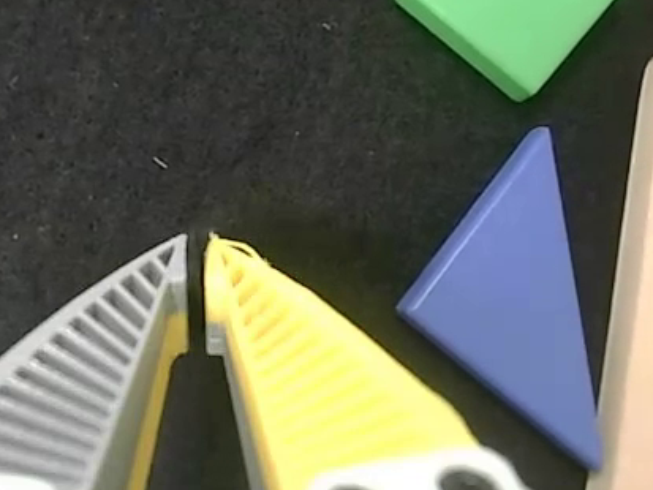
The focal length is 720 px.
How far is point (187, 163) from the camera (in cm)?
14.4
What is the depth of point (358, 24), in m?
0.150
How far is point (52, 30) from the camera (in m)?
0.147
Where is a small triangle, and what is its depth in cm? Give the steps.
Location: (495, 299)
Opposite edges: (411, 323), (576, 297)
Apparent span = √((576 − 411)² + (323 − 297)²) = 167 px
Physical span ≈ 3.2 cm
Depth = focal length × physical span / apparent span = 720 × 3.2 / 167 = 13.8 cm
